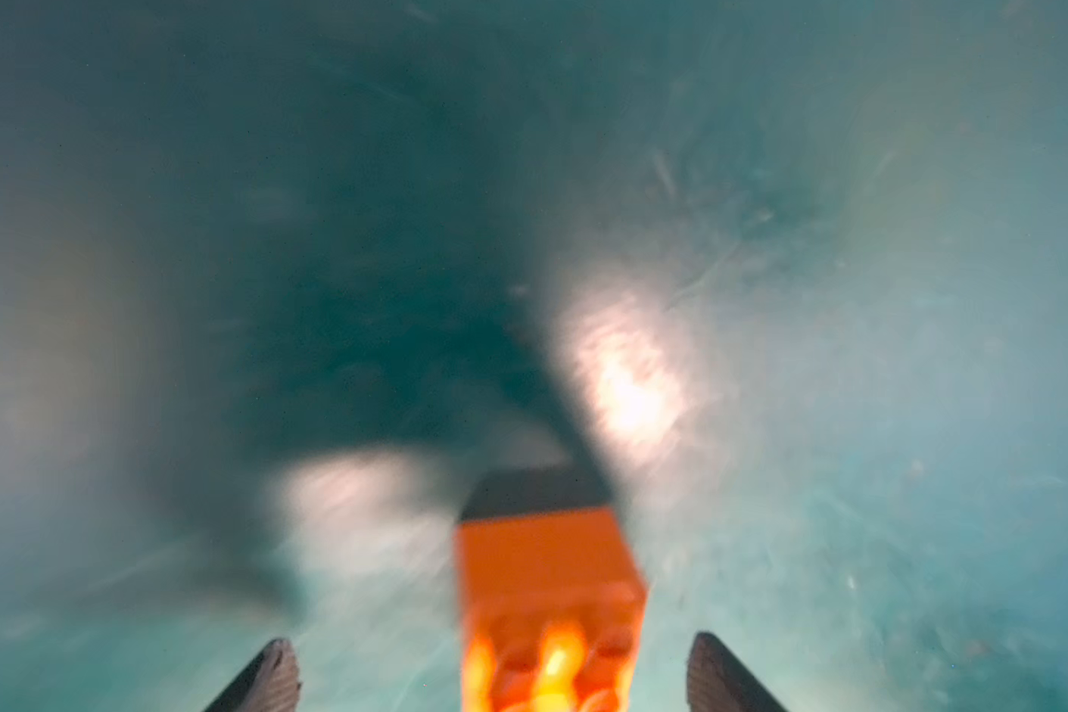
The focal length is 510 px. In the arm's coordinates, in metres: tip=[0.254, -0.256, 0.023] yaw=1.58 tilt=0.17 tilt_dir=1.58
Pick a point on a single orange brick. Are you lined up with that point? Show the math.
Single orange brick: pixel (549, 620)
Spot straight below the gripper: (492, 631)
Gap right in the image ≈ 0.009 m
Gap up in the image ≈ 0.009 m
Image right, in the arm's axes = (cos(yaw), sin(yaw)) = (cos(1.58), sin(1.58)) = (-0.009, 1.000)
Image up, in the arm's axes = (-sin(yaw), cos(yaw)) = (-1.000, -0.009)
Move = gap right · image right + gap up · image up = 0.009 · (-0.009, 1.000) + 0.009 · (-1.000, -0.009) = (-0.009, 0.009) m
New position = tip + move = (0.254, -0.256) + (-0.009, 0.009) = (0.245, -0.247) m
Distance to move = √((-0.009)² + 0.009²) = 0.013 m
Lined up (within 0.02 m)? 0.013 < 0.02, so yes
